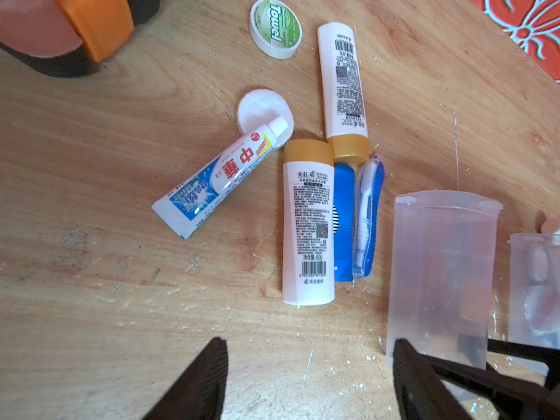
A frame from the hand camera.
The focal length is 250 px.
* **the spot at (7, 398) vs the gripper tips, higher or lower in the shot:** Lower.
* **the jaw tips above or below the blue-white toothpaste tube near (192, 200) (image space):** Below.
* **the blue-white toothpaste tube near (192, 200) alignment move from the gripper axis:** Left: 0.081 m, up: 0.021 m.
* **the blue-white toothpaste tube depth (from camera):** 0.163 m.
